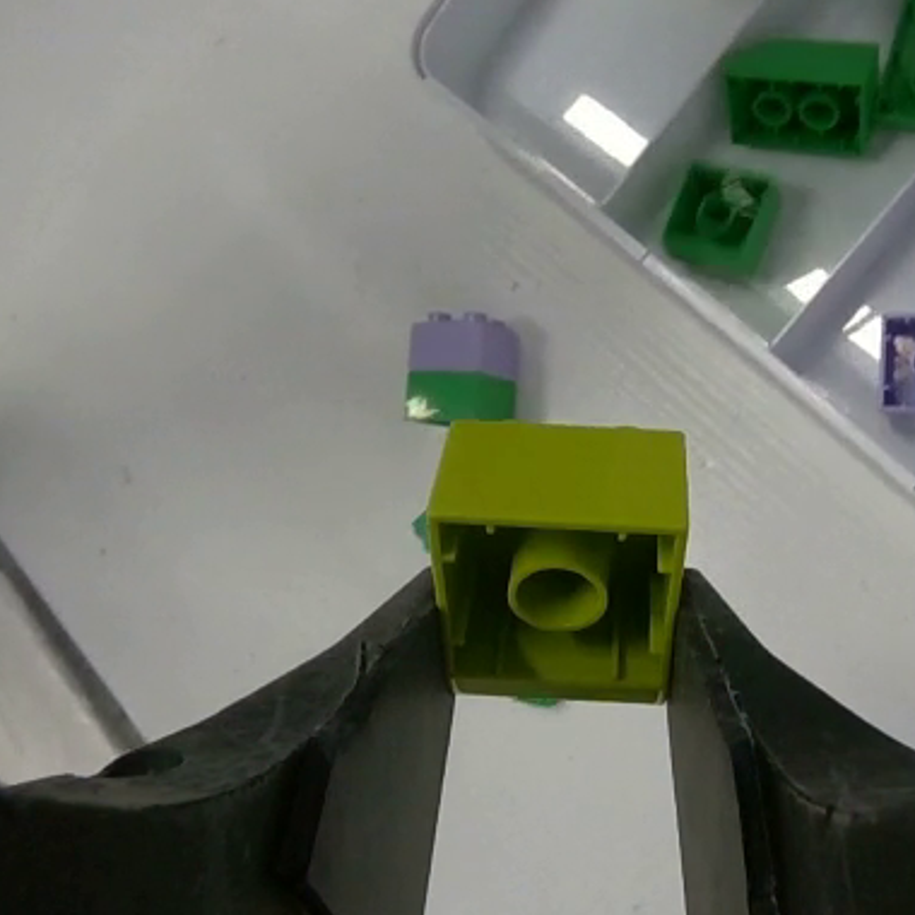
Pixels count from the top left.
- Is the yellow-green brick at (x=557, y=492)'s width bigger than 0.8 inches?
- Yes
